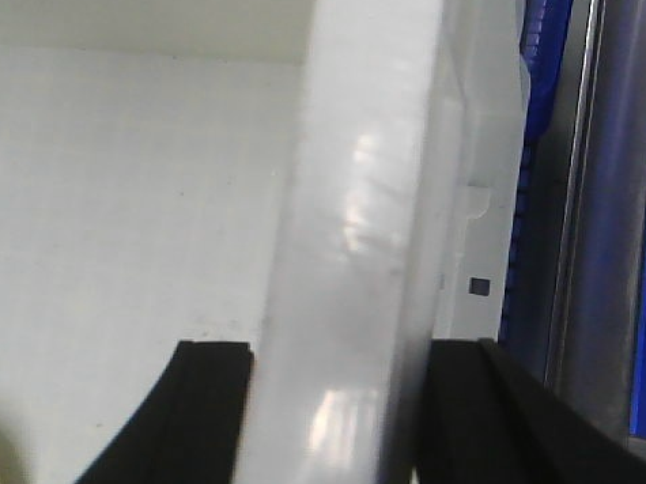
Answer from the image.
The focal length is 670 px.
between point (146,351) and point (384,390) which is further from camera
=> point (146,351)
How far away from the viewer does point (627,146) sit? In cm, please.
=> 38.3
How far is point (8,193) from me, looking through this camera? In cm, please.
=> 36.3
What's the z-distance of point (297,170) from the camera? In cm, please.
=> 8.8
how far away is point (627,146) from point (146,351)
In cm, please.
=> 28.7
